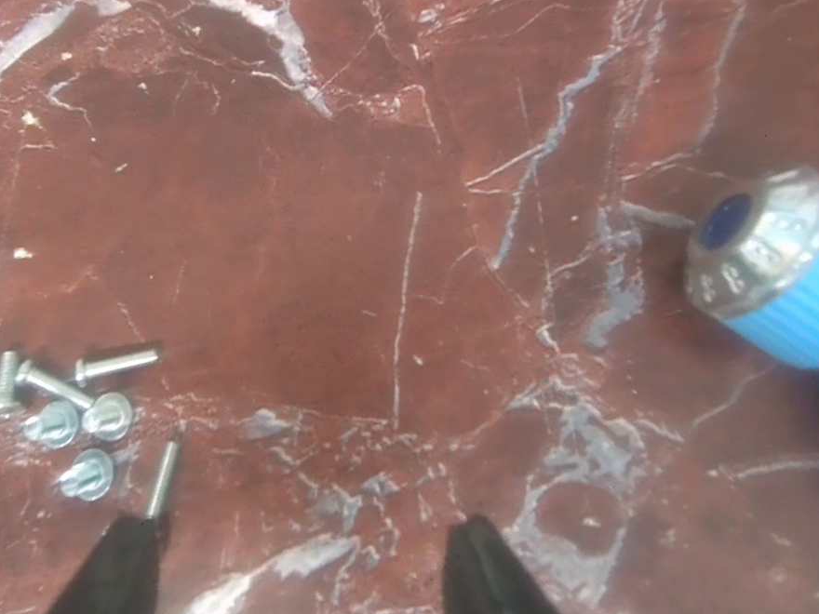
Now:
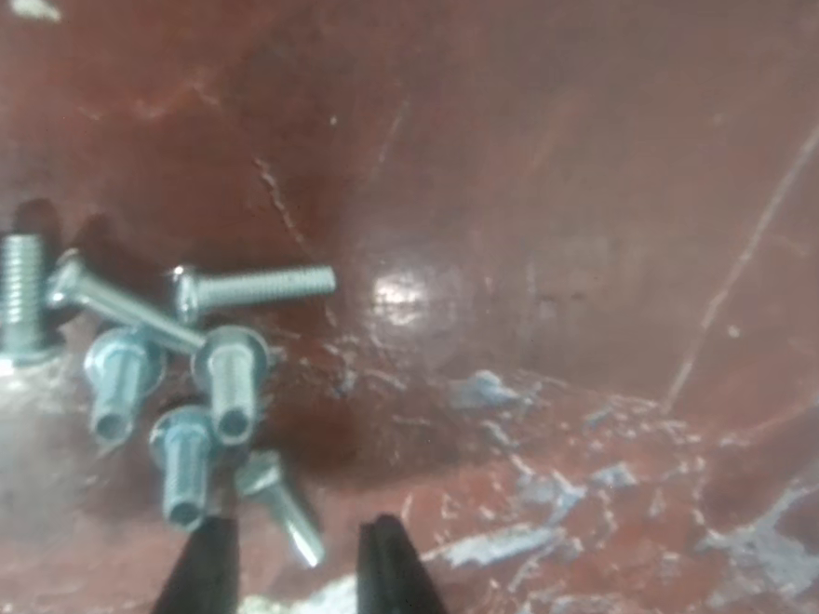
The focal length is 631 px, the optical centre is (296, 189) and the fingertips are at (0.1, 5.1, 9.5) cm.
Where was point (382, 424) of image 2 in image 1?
[207, 456]
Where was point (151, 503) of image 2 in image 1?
[74, 529]
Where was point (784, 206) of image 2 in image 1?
[412, 276]
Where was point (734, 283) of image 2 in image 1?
[403, 328]
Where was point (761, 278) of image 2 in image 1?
[419, 322]
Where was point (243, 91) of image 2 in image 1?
[108, 271]
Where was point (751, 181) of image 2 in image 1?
[385, 266]
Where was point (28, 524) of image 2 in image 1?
[5, 552]
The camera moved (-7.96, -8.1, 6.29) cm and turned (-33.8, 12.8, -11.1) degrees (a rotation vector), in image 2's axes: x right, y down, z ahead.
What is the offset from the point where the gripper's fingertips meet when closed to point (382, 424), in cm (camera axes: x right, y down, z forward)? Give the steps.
Match in image 1: (207, 456)
Lens distortion: small
Corrected for the turn = (207, 456) rotated by (33.8, -12.8, 11.1) degrees = (48, 36)
Shift in y = 36 − 424 = -388 px
Pixels from centre = 36 − 189 = -153 px
Depth = (focal length × move down − pixels from centre × move ahead) ÷ shift = (631 × (-8.1) − (-153) × 6.29) ÷ (-388) = (-5111.1 − (-962.37)) ÷ (-388) = -4148.73 ÷ (-388) = 10.7 cm
Right of the camera ≈ 1.5 cm
Down from the camera ≈ 3.7 cm
Offset = (right, down, depth) − fingertips = (1.5, 3.7, 10.7) − (0.1, 5.1, 9.5) = (1.4, -1.4, 1.2) cm
Between the fingers? no
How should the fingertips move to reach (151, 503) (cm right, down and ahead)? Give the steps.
Match in image 1: (74, 529)
Lens distortion: small
Corrected for the turn = (74, 529) rotated by (33.8, -12.8, 11.1) degrees = (-96, 81)
Shift in y = 81 − 503 = -422 px
Pixels from centre = 81 − 189 = -108 px
Depth = (focal length × move down − pixels from centre × move ahead) ÷ shift = (631 × (-8.1) − (-108) × 6.29) ÷ (-422) = (-5111.1 − (-679.32)) ÷ (-422) = -4431.78 ÷ (-422) = 10.5 cm
Right of the camera ≈ -2.4 cm
Down from the camera ≈ 4.9 cm
Offset = (right, down, depth) − fingertips = (-2.4, 4.9, 10.5) − (0.1, 5.1, 9.5) = (-2.5, -0.2, 1.0) cm
Between the fingers? maybe
